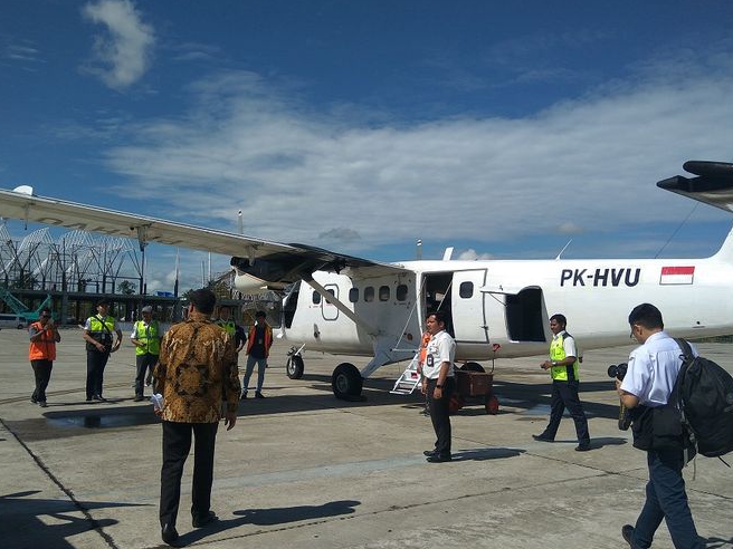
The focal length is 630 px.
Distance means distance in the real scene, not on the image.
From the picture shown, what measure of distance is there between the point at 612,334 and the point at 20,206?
1072 cm

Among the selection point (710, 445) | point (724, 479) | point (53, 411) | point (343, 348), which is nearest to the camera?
point (710, 445)

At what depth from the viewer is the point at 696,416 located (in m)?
4.32

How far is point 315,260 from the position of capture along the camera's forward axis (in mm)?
13776

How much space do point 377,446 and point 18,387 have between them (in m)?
10.3

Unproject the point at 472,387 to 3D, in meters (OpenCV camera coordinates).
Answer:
(2.02, 2.18, 12.15)

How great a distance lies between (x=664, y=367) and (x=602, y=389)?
13778mm

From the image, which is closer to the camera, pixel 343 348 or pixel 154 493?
pixel 154 493

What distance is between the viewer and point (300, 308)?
17.0 m

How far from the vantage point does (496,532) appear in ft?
17.6

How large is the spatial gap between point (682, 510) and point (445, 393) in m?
3.64

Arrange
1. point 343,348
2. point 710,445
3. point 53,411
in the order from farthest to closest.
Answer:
point 343,348 → point 53,411 → point 710,445

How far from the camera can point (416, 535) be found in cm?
527

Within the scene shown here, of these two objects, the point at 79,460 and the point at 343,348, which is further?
the point at 343,348

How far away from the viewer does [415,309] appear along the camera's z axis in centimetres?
1426

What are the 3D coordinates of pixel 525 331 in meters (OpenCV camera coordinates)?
(3.31, 1.20, 13.20)

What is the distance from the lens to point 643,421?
15.0 feet

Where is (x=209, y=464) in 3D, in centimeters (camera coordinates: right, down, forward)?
(-134, 163, 539)

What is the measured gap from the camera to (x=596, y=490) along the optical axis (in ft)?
22.3

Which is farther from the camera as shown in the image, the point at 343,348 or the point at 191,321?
the point at 343,348

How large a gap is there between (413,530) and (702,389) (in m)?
2.57

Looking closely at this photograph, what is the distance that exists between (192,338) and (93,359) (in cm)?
818

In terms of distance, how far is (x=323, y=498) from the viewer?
629 centimetres
